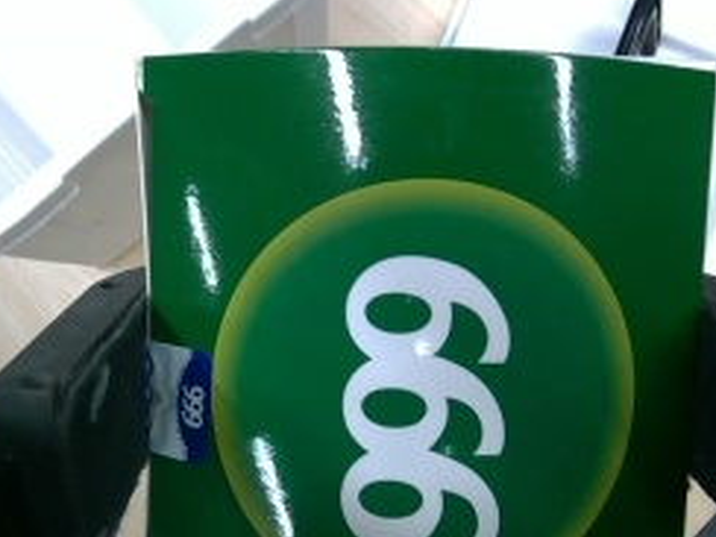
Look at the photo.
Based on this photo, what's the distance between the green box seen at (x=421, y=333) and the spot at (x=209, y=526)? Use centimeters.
3.4 cm

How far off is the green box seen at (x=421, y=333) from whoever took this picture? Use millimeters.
71 mm

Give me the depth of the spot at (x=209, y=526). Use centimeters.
7.6 cm

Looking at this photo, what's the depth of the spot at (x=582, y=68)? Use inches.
2.7 in

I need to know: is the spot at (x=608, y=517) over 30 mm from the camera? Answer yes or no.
yes

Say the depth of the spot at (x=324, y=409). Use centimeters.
7.2 cm

